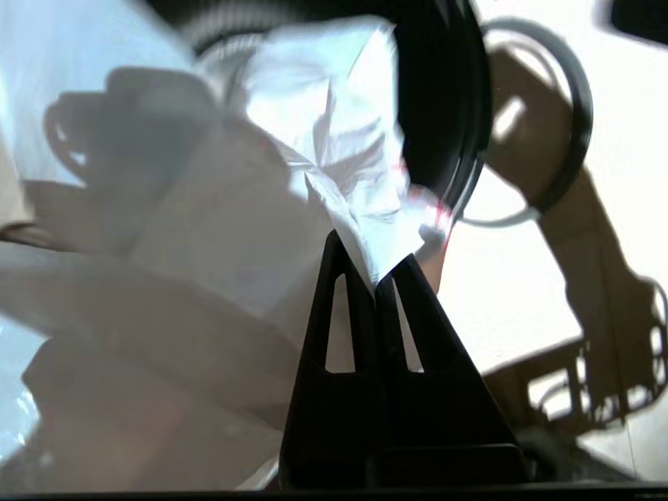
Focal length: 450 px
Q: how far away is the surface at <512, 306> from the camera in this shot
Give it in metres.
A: about 0.649 metres
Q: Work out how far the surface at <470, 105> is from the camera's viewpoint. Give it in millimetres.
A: about 302 millimetres
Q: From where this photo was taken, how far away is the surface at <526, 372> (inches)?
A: about 26.7 inches
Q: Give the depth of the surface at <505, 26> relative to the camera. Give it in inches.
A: about 22.0 inches
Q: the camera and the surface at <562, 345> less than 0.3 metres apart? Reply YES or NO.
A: NO
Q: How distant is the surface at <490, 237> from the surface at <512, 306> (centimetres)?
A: about 11.0 centimetres
